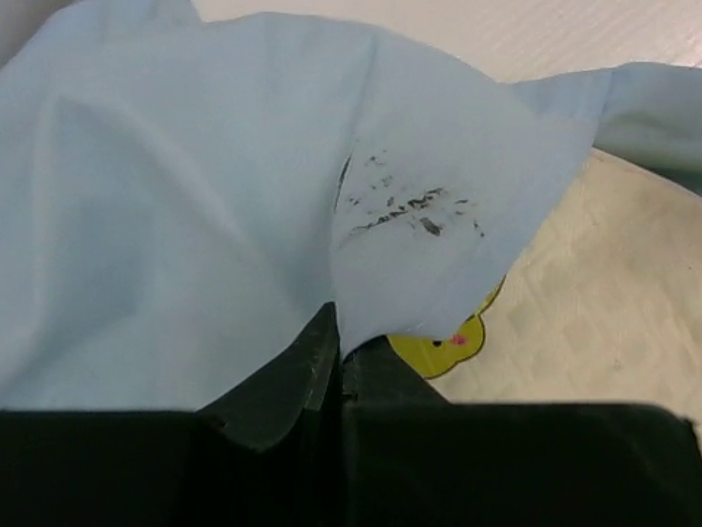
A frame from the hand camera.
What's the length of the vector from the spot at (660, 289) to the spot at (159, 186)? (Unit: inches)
About 7.8 inches
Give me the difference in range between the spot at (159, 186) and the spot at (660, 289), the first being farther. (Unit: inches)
About 2.1 inches
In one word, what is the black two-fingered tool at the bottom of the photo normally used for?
Gripping
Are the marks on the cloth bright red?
No, the marks on the cloth are dark, close to black.
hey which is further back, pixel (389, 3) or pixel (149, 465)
Pixel (389, 3)
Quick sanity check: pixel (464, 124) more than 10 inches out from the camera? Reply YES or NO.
NO
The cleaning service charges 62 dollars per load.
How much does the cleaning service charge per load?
The cleaning service charges 62 dollars per load.
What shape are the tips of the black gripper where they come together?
The tips taper to a narrow point where they meet.
